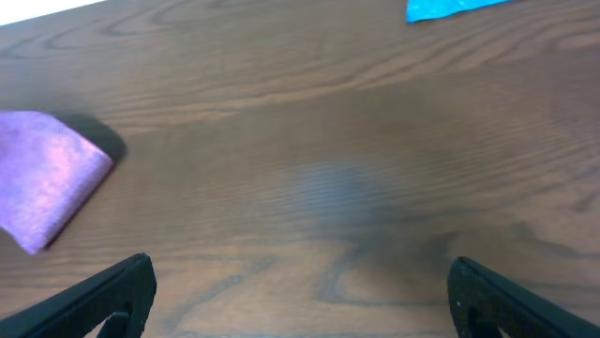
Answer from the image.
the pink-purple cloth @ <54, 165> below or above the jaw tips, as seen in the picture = above
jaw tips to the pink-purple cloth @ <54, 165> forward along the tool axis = 22 cm
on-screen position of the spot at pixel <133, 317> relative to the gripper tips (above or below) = below
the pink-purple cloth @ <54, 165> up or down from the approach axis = down
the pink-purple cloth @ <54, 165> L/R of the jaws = left
